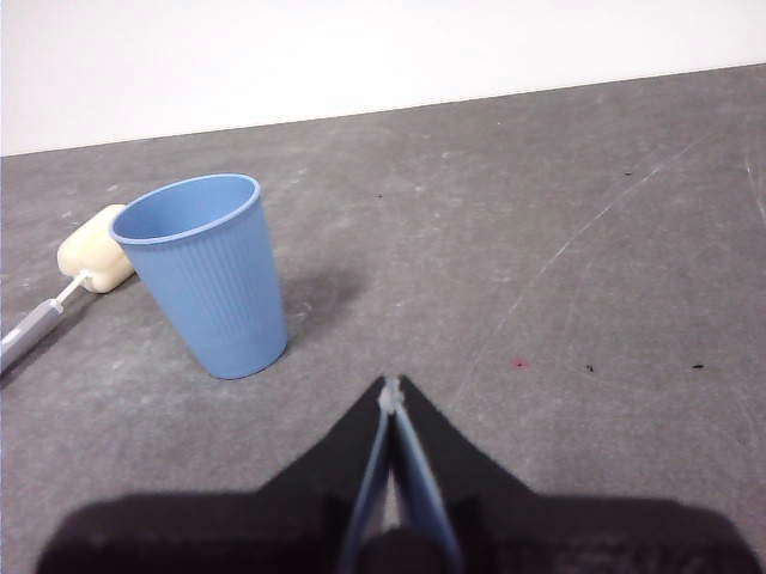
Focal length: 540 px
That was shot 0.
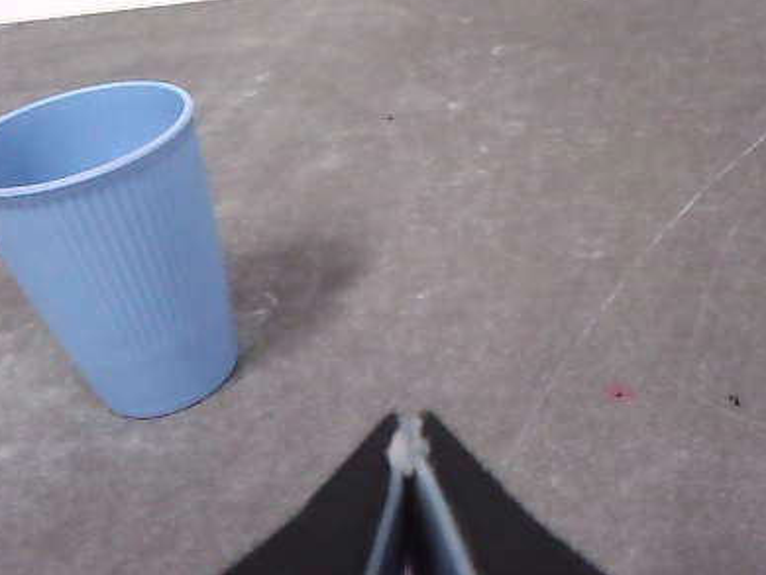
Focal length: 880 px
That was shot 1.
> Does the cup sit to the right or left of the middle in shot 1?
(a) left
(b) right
a
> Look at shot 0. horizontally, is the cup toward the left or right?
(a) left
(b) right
a
